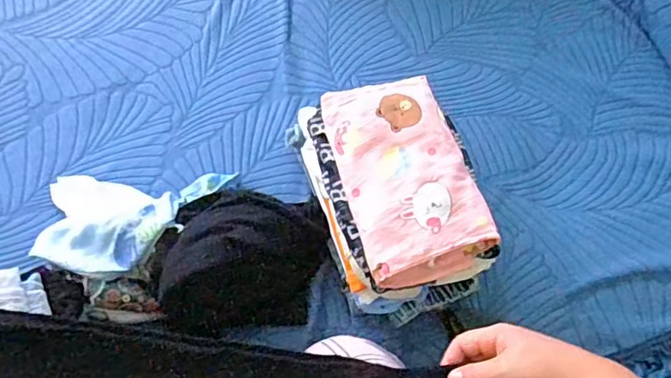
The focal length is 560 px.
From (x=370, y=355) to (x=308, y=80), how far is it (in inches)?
17.04

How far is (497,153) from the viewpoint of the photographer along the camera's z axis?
2.660 ft

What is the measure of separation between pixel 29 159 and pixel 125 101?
15.6cm

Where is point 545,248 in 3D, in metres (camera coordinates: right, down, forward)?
(0.280, 0.079, 0.740)

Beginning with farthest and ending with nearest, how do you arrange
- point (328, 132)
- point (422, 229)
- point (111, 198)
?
1. point (111, 198)
2. point (328, 132)
3. point (422, 229)

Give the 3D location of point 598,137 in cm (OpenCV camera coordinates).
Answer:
(39.5, -7.7, 83.5)

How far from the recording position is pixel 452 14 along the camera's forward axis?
928mm

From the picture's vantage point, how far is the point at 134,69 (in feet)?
2.820

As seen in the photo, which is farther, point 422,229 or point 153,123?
point 153,123

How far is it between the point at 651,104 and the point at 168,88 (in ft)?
2.453

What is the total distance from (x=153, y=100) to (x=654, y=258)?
73.7cm

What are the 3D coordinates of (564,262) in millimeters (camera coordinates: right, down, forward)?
(302, 96, 732)

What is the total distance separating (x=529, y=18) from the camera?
0.937 metres

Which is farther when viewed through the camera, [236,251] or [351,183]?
[236,251]

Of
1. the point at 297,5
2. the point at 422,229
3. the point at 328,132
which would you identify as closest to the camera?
the point at 422,229

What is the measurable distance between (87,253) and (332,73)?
1.425ft

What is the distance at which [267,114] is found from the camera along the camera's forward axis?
827mm

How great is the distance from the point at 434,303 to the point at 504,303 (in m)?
0.108

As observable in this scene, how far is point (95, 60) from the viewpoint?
0.870 m

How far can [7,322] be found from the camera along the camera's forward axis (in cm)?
52.4

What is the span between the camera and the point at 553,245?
743mm

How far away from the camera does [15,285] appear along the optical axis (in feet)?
1.776

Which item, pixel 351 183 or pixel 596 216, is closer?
pixel 351 183
